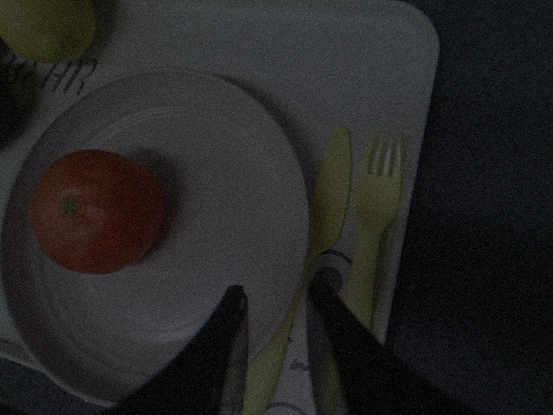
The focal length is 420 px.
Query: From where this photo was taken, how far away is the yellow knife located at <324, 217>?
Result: 24.9 cm
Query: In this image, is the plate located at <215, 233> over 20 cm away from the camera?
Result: yes
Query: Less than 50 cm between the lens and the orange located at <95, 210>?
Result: yes
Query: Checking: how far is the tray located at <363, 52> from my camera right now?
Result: 26.6 cm
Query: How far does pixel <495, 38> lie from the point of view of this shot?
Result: 25.5 cm
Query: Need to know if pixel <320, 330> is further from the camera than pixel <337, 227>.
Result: no
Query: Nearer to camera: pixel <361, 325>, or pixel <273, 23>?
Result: pixel <361, 325>
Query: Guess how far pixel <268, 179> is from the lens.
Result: 26.3 cm
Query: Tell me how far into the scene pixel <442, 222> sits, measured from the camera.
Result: 24.0 cm
